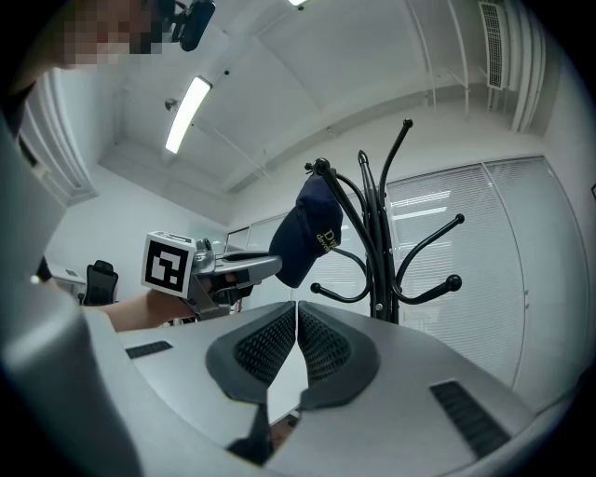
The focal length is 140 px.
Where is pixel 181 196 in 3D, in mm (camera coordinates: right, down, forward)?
(-2283, -765, 2198)

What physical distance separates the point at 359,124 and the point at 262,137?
1.461 metres

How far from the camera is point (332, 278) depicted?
4.384ft

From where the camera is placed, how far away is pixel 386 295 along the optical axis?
18.9 cm

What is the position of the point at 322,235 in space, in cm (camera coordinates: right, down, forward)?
(3.4, -0.1, 20.4)

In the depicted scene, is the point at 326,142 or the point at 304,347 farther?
the point at 326,142

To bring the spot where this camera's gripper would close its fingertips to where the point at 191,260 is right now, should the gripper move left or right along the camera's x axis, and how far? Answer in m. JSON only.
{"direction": "left", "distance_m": 0.114}

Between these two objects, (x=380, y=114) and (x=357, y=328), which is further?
(x=380, y=114)

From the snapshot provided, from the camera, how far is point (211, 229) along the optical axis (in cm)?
270.0

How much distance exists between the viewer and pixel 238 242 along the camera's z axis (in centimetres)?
260.0

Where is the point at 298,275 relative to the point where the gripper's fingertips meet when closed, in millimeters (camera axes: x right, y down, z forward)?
(6, 12, 120)

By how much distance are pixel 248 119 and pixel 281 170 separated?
3.349 feet

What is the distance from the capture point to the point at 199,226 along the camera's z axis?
2.501 m

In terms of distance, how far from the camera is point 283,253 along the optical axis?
22.1 centimetres

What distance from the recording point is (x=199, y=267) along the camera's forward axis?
15.4cm

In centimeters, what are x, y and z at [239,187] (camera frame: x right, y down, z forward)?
(-136.7, -110.3, 300.1)

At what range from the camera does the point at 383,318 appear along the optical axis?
0.180 meters

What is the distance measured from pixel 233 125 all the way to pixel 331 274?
2354mm

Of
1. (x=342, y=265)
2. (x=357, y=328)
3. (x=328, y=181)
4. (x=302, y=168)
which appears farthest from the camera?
(x=302, y=168)

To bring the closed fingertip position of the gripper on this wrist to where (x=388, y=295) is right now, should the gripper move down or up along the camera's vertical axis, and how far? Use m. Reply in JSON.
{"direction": "down", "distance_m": 0.041}

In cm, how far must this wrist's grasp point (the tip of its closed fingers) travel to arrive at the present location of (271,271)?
10.5

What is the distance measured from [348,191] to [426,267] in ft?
3.567

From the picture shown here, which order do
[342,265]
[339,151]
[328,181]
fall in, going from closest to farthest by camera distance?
[328,181], [342,265], [339,151]

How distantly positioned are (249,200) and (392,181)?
247.6 cm

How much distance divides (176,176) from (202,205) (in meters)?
0.786

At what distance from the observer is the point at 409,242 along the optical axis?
1.008m

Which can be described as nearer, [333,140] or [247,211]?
[333,140]
